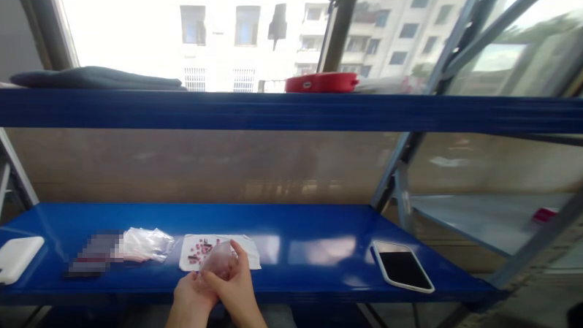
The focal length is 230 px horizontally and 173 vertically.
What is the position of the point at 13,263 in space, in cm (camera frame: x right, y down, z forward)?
(-51.3, 24.8, 28.8)

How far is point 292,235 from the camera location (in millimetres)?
995

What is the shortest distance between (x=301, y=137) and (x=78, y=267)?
84.0cm

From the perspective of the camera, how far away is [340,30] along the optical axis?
846mm

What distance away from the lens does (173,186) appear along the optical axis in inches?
39.30

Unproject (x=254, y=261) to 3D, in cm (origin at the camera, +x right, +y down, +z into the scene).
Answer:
(-7.2, 27.2, 46.4)

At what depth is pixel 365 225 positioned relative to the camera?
897mm

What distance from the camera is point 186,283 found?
301mm

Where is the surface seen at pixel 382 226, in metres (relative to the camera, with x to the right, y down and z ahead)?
(0.287, 0.281, 0.873)

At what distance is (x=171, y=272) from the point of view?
0.399 metres

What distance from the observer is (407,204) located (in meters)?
0.799

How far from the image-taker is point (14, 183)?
0.497 metres

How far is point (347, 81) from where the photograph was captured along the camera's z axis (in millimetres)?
307
